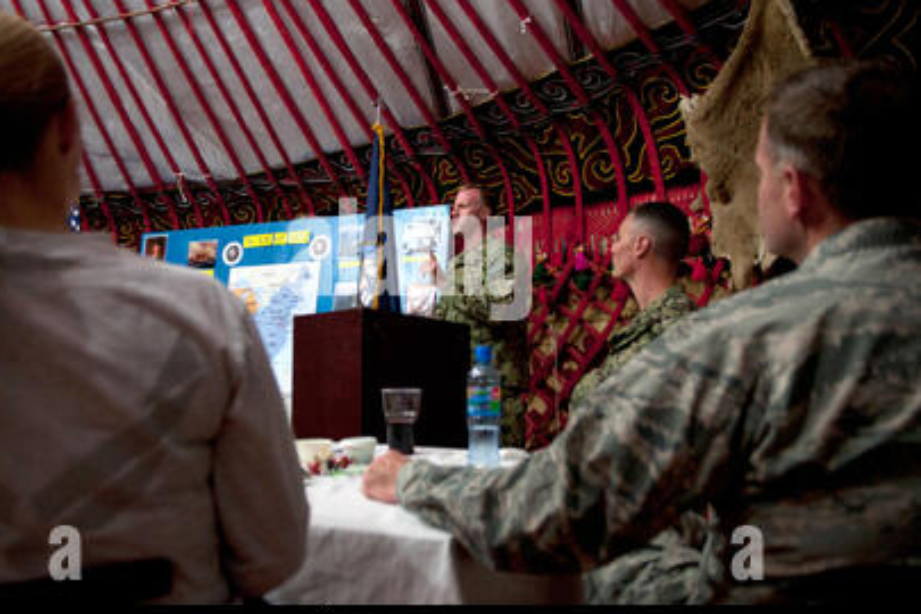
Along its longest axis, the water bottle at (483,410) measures 0.25 m.
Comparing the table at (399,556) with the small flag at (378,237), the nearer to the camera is the table.
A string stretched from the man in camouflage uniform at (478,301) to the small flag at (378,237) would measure 0.49 m.
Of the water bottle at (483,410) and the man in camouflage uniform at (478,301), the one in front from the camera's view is the water bottle.
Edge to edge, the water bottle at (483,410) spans 0.07 m.
